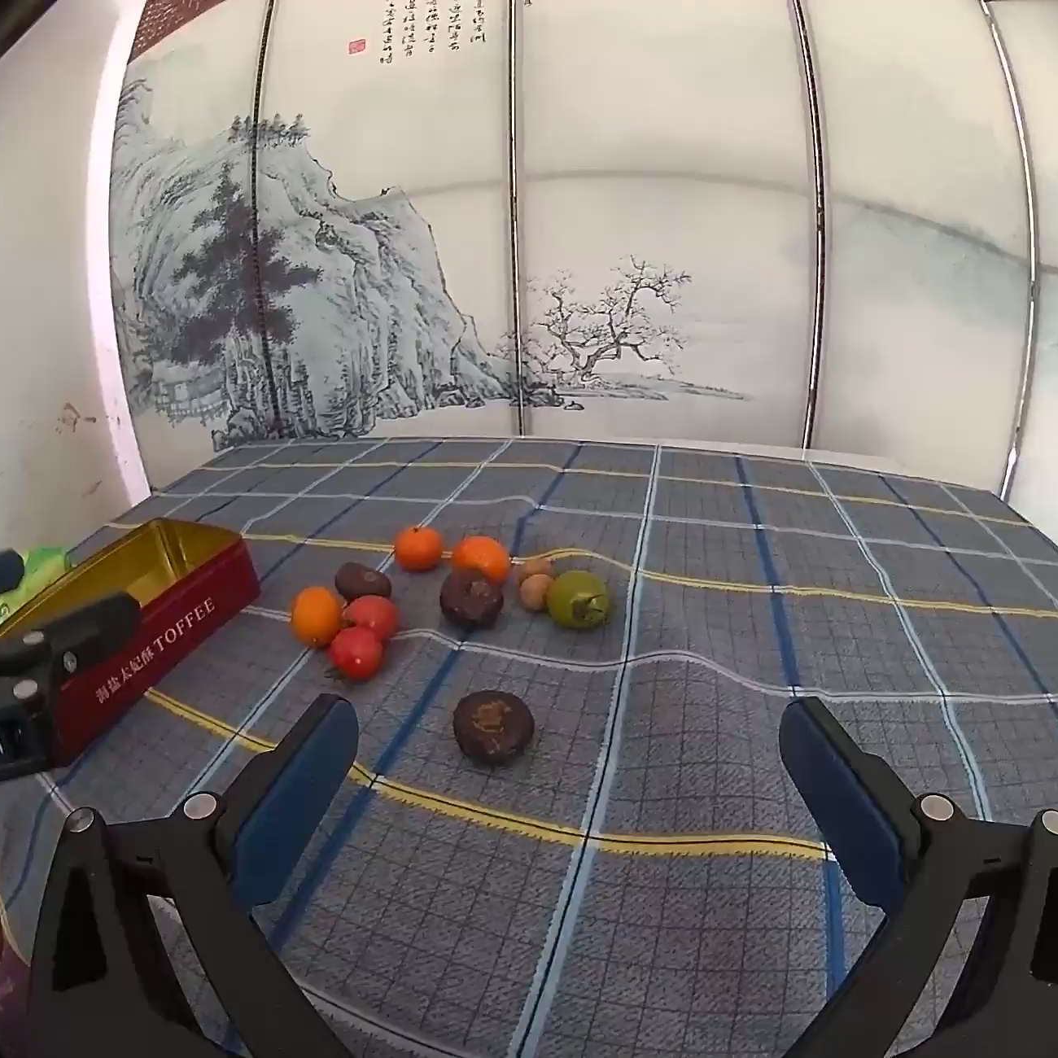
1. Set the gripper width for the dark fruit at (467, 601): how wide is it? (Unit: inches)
About 1.6 inches
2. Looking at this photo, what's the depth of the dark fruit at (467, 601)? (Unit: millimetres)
About 312 millimetres
